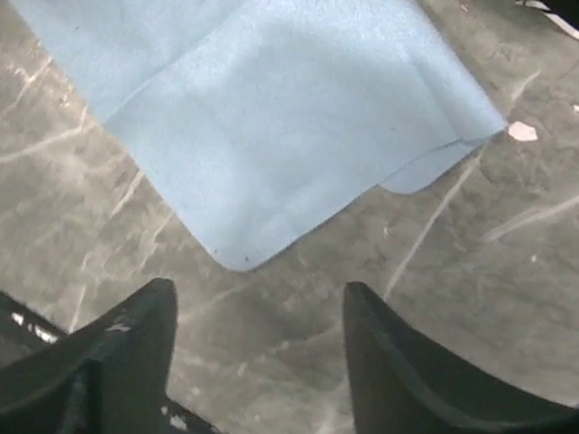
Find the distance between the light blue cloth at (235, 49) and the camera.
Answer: 16.0 cm
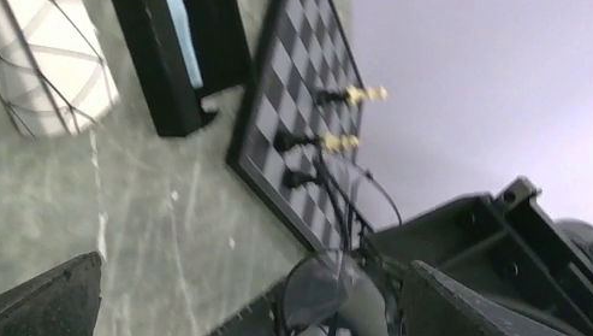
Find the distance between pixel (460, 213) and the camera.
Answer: 24.6 cm
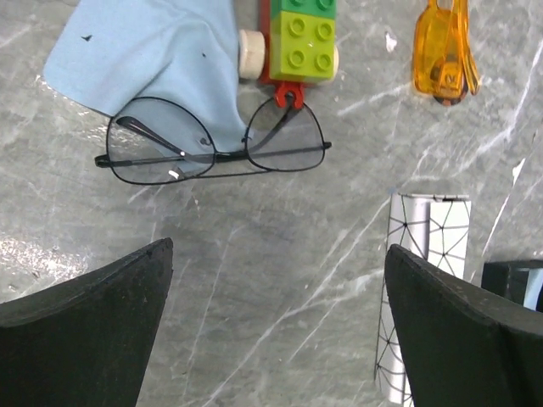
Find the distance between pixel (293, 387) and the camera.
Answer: 27.6 cm
